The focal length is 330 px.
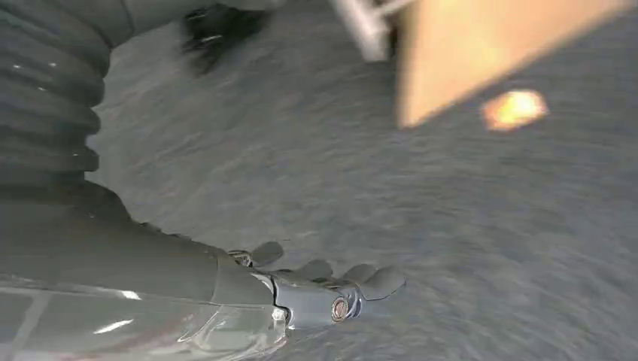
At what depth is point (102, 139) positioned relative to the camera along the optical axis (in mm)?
799

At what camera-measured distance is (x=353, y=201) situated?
70.0 centimetres

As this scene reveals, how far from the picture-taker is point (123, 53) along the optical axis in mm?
783
